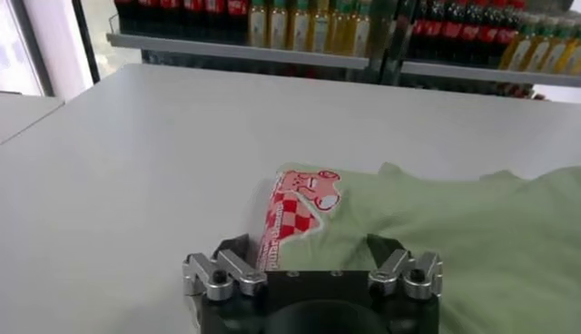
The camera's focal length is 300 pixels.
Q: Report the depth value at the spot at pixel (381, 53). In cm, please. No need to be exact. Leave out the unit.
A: 100
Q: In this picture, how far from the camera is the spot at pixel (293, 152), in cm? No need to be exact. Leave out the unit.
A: 35
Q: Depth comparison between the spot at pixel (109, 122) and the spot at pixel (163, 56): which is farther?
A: spot at pixel (163, 56)
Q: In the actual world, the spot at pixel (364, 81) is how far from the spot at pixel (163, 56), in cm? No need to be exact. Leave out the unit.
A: 83
